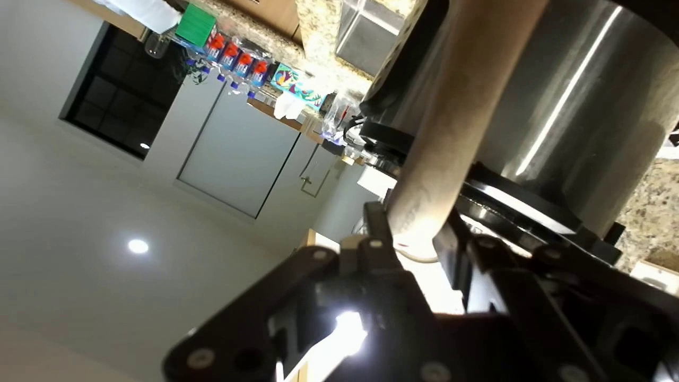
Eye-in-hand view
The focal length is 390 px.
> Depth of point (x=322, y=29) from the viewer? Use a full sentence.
The camera sees point (x=322, y=29) at a depth of 2.7 ft.
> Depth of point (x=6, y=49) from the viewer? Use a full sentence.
The camera sees point (x=6, y=49) at a depth of 14.8 ft.
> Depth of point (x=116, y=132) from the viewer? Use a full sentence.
The camera sees point (x=116, y=132) at a depth of 16.6 ft.
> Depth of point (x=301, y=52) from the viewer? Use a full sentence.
The camera sees point (x=301, y=52) at a depth of 4.1 ft.
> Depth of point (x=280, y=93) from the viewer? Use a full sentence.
The camera sees point (x=280, y=93) at a depth of 5.6 ft.
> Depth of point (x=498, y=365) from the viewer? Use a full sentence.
The camera sees point (x=498, y=365) at a depth of 0.3 ft.
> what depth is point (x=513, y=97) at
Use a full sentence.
The z-distance from the camera to point (x=513, y=97) is 0.9 ft.
